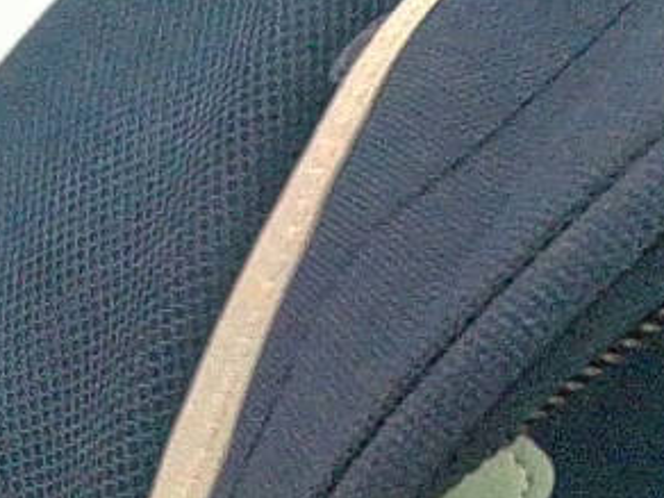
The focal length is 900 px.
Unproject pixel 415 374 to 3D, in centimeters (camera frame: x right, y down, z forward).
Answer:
(0.6, 1.0, 7.0)

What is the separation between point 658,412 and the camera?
11.9 cm

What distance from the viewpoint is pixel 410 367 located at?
71 mm

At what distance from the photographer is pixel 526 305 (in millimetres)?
68

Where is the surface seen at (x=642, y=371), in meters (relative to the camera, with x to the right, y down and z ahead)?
(0.039, 0.016, 0.119)

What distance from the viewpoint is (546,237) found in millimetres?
71

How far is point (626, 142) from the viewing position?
0.071 m

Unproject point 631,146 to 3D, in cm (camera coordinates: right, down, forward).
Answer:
(2.2, -0.8, 7.1)

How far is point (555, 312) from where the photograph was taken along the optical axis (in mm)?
68

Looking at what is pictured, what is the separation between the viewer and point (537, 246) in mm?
71

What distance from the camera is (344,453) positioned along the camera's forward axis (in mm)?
70

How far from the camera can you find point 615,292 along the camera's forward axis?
0.069m
